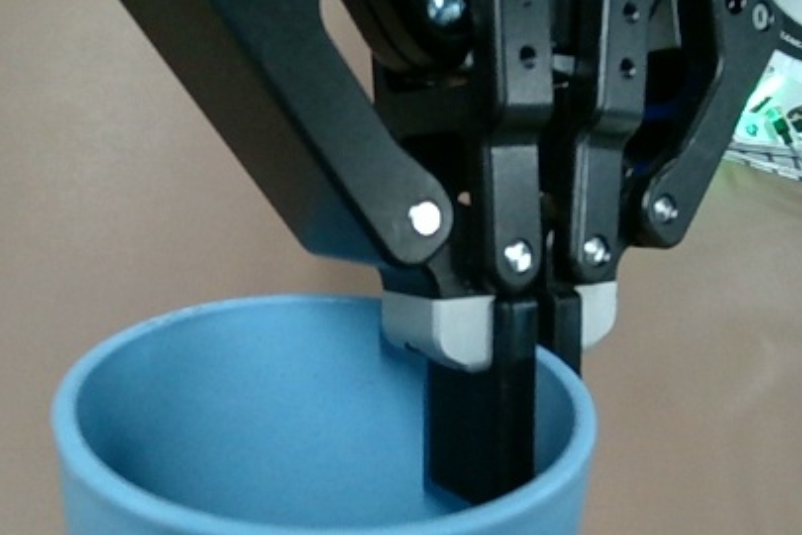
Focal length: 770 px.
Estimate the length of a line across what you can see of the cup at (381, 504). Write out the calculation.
Physical size ≈ 7.5 cm
Opposite edges: (64, 504), (583, 504)
Size in pixels = 583 - 64 = 519 px
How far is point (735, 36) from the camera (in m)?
0.155
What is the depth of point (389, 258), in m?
0.119
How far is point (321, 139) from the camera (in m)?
0.112
